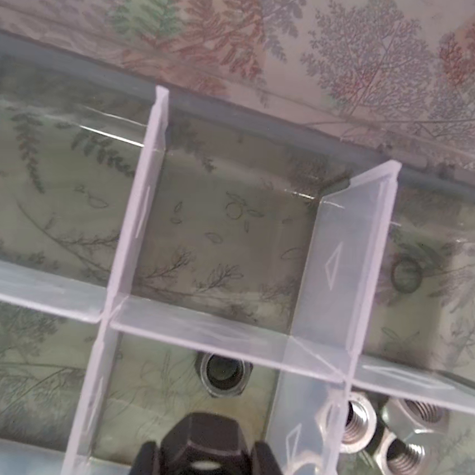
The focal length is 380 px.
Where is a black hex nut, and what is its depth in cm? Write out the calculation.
Position in the image: (204, 445)
Opposite edges: (162, 467), (250, 466)
Apparent span = √((250 - 162)² + (467 - 466)²) = 88 px
Physical span ≈ 2.1 cm
Depth = focal length · physical span / apparent span = 380 · 2.1 / 88 = 9.1 cm
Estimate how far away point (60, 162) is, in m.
0.16
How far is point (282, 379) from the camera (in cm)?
16.0
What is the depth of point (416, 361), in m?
0.17
